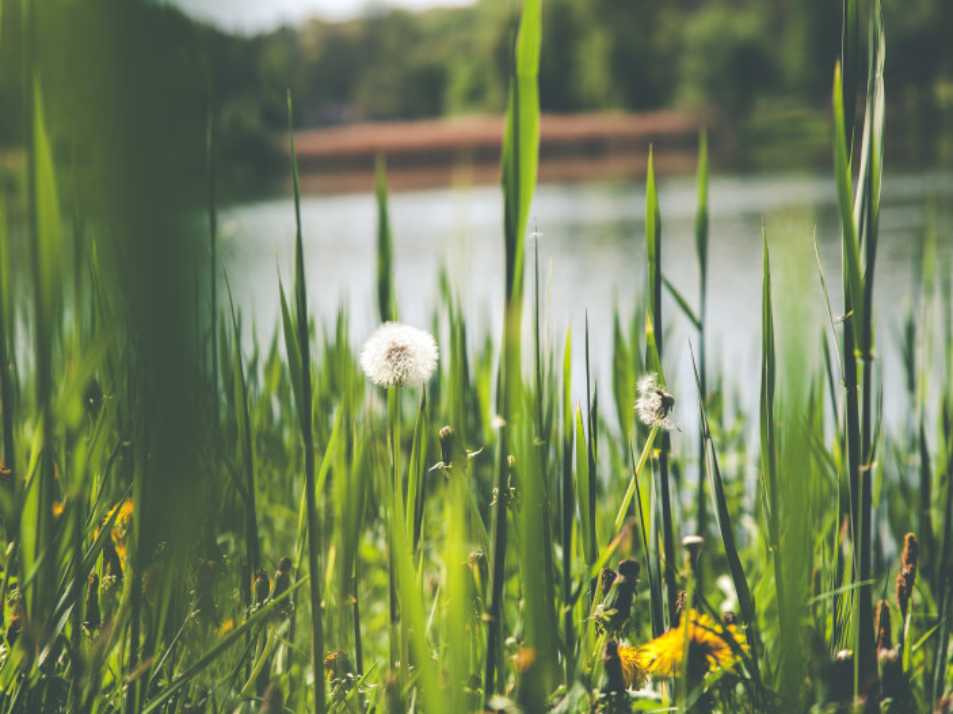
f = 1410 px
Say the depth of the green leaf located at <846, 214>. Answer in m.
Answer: ~0.682 m
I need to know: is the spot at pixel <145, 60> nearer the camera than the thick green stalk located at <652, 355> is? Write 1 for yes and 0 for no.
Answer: 1
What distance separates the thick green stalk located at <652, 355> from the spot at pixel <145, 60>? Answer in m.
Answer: ~0.449 m
